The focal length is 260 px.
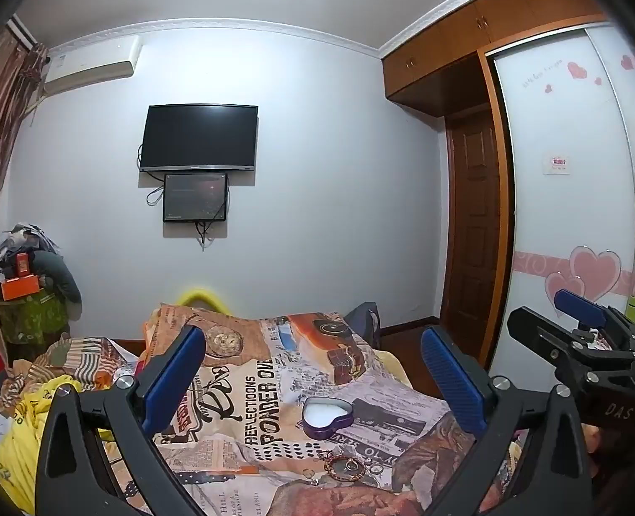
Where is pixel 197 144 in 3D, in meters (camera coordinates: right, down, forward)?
(-0.709, -0.674, 1.306)

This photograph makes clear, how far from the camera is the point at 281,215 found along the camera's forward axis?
163.3cm

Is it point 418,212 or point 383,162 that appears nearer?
point 383,162

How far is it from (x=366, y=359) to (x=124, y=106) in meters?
1.96

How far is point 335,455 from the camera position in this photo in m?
0.34

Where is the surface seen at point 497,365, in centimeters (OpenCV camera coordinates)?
(98.9, 58.9, 106.6)

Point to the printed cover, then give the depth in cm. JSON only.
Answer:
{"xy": [246, 408], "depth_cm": 45.3}

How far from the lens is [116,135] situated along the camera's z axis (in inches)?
44.54

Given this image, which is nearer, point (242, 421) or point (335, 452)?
point (335, 452)

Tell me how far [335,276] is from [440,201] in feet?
4.12

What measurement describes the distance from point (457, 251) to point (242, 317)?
5.994ft

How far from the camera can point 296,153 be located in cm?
161.3

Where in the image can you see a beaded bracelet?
(345, 467)

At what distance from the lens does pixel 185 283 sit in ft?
4.76

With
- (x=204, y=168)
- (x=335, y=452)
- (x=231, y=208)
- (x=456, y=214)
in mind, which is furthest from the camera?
(x=456, y=214)

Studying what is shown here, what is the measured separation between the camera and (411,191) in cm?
201.4

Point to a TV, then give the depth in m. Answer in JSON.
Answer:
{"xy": [200, 138], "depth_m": 1.304}

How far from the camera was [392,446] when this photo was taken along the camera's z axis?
0.34m

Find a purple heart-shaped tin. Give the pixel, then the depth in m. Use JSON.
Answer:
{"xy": [327, 417], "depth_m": 0.421}

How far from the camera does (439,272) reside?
7.371 feet

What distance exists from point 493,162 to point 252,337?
2.05 m
